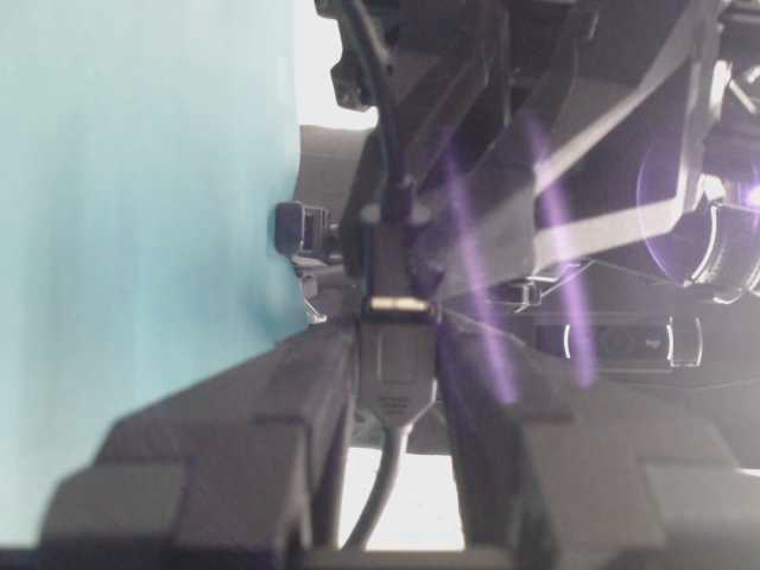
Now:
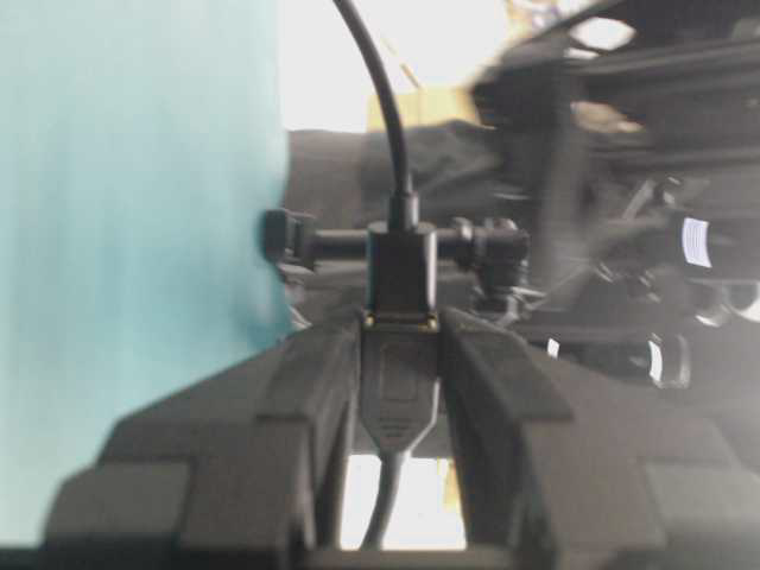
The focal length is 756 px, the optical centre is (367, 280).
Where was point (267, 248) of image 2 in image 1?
[280, 242]
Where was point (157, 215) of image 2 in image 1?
[168, 211]
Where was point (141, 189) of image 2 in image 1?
[152, 184]
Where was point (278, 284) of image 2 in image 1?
[292, 277]
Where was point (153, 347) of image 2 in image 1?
[167, 343]
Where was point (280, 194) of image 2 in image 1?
[294, 186]
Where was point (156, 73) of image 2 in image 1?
[165, 67]
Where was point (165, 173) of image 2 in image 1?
[176, 169]
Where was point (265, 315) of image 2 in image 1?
[279, 308]
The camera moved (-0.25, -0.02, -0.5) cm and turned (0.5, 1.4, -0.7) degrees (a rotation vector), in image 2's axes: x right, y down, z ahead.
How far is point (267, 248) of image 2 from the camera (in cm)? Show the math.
Match in image 1: (280, 242)
Lens distortion: small
With the camera's turn undone = (280, 242) rotated by (-0.5, -1.4, 0.7) degrees = (262, 247)
Shift in x = 262 - 267 = -5 px, too small to triangulate
Depth ≈ 52.3 cm
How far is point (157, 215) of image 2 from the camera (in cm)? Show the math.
Match in image 1: (168, 211)
Lens distortion: small
With the camera's turn undone = (168, 211) rotated by (-0.5, -1.4, 0.7) degrees = (149, 215)
Shift in x = 149 - 157 = -8 px, too small to triangulate
Depth ≈ 39.8 cm
